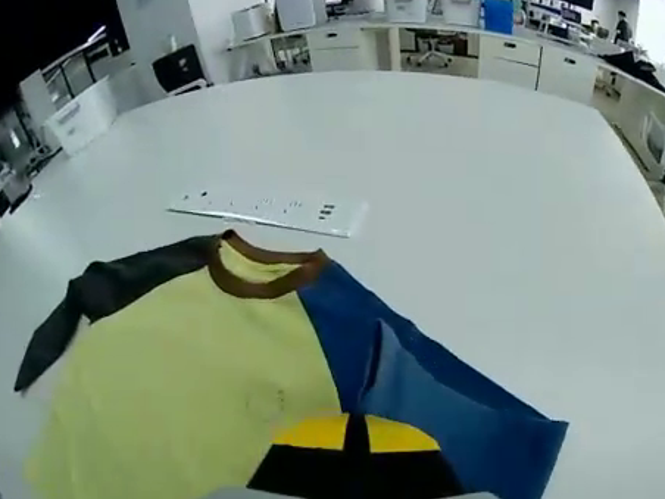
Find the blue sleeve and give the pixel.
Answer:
[436, 393]

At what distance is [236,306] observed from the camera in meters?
0.276

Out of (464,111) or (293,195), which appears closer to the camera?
(293,195)

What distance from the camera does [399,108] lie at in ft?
1.736

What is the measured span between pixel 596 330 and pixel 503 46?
1915mm

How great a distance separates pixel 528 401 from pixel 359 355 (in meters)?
0.137

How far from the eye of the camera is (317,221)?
1.118 feet

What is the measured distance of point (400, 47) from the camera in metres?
3.511

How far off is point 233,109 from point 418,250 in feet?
2.028

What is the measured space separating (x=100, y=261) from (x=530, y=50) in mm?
2152

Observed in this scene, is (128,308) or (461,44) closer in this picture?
(128,308)

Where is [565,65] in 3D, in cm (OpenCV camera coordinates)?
(139.5, -117.9, 124.5)

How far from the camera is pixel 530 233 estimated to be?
0.927 ft

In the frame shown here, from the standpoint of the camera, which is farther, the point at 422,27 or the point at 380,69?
the point at 380,69

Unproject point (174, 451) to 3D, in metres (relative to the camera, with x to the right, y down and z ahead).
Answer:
(-0.132, 0.159, 0.187)

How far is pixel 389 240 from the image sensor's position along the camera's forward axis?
1.002 feet

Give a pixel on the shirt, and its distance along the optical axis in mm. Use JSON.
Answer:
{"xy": [186, 393], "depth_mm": 222}

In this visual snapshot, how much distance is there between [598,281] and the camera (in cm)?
22.6

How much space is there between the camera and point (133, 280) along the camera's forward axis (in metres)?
0.322
